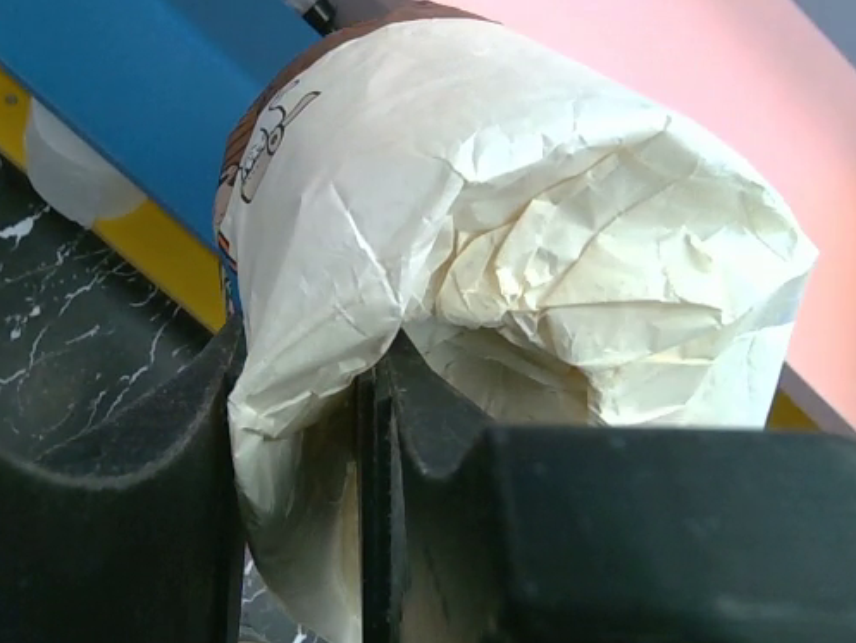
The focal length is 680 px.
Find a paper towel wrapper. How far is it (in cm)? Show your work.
Position in the image: (446, 181)
Endpoints: (229, 411), (715, 139)
Span in pixels = √((715 − 229)² + (411 − 139)²) = 557 px
Real span ≈ 8.4 cm
Distance from the camera = focal length × real span ÷ span in pixels = 680 × 8.4 ÷ 557 = 10.3 cm
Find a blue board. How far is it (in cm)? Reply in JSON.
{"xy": [117, 12], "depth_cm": 47.4}
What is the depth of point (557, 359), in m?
0.119
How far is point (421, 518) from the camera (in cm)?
6.5
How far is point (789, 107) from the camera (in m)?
0.309
